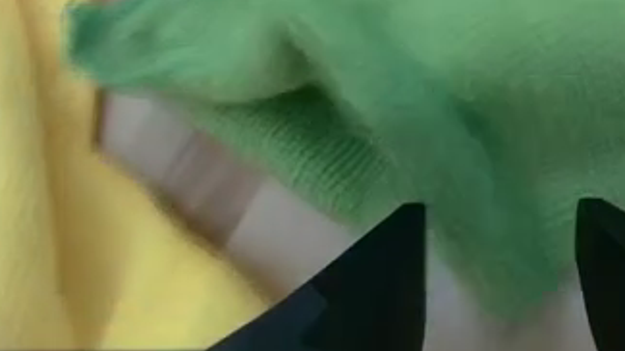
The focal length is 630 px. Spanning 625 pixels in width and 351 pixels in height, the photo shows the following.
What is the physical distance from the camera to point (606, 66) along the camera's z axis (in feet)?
0.38

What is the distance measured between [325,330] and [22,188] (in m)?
0.12

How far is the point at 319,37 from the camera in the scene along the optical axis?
0.14 m

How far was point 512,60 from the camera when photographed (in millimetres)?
124

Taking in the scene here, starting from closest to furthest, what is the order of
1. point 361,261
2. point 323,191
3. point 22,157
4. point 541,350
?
point 361,261 → point 541,350 → point 323,191 → point 22,157

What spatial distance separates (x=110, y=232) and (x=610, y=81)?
0.401ft

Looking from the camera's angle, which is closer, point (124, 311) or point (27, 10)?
point (124, 311)

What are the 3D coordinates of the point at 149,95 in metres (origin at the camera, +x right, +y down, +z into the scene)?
(-0.044, -0.023, 0.183)

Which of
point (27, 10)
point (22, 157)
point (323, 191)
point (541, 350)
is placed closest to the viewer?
point (541, 350)

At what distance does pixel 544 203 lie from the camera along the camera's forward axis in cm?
12.6

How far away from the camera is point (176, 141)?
0.18 meters

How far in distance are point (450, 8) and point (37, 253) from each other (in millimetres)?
110

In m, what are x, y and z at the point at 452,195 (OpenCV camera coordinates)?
(0.029, 0.004, 0.129)

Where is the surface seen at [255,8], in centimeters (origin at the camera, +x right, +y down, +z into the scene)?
(-1.3, -4.1, 15.6)

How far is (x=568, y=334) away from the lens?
0.12m

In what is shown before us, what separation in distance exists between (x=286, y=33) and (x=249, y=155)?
0.107 ft

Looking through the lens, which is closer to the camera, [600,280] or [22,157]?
[600,280]

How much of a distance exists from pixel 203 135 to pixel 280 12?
0.141 feet

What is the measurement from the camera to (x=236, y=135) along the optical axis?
15.9cm

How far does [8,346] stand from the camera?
5.99 inches

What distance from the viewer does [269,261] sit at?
0.510 feet

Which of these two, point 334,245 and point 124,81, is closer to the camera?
point 334,245

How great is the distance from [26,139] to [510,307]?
125 millimetres
